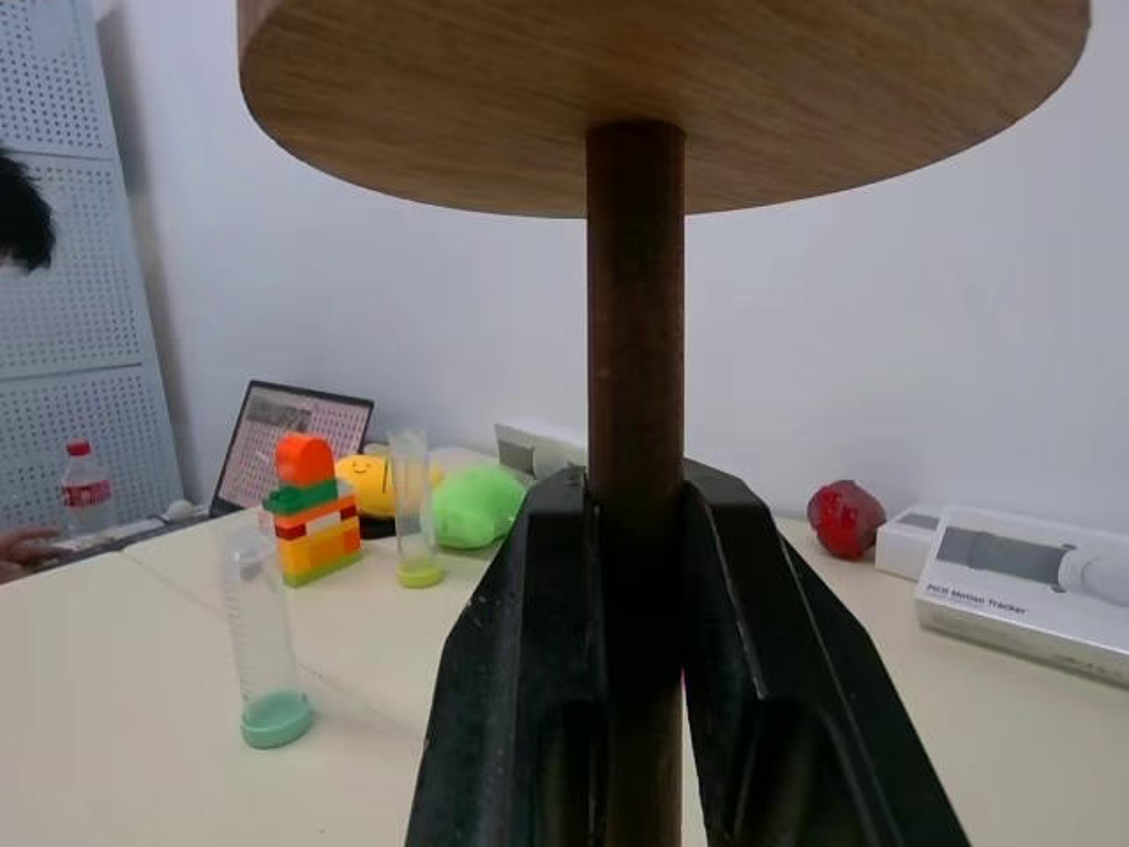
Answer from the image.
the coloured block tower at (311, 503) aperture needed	6.4 cm.
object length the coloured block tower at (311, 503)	11.5 cm.
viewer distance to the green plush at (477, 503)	58.8 cm.
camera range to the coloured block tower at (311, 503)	55.4 cm.
